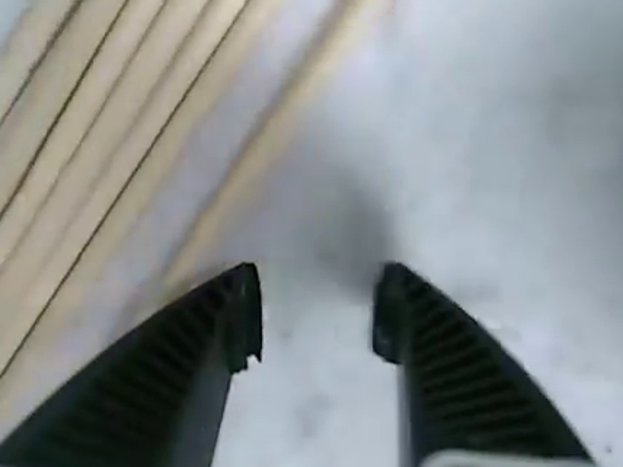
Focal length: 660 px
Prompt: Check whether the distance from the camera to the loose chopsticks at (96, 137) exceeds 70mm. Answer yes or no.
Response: yes

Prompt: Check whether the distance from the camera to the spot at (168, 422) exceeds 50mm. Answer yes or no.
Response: yes

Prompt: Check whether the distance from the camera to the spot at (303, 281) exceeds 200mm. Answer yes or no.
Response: no

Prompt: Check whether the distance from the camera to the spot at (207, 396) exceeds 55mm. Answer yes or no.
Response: yes

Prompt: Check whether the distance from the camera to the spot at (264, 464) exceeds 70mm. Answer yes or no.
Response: yes

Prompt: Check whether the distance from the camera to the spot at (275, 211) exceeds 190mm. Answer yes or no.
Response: no

